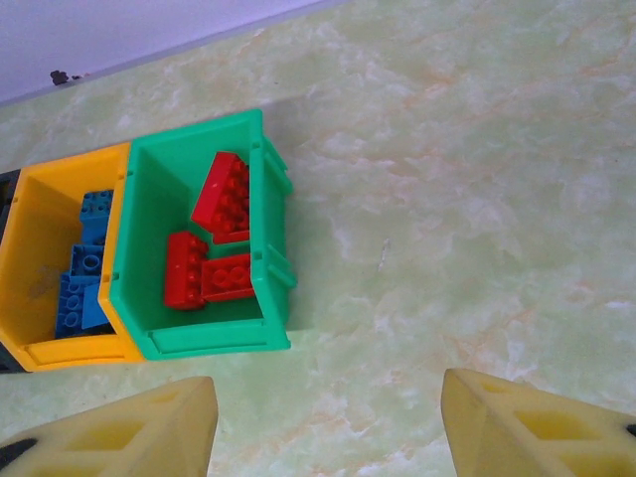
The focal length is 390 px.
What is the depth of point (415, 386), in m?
0.278
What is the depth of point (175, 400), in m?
0.076
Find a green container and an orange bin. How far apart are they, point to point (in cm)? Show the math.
Green container: at (171, 161), depth: about 34.6 cm
Orange bin: at (43, 229), depth: about 35.8 cm
Offset across the image: about 13.9 cm
Depth offset = 35.8 - 34.6 = 1.2 cm
Distance = sqrt(offset across the image^2 + depth offset^2) = sqrt(13.9^2 + 1.2^2) = 14.0 cm
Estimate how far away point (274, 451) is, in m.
0.288
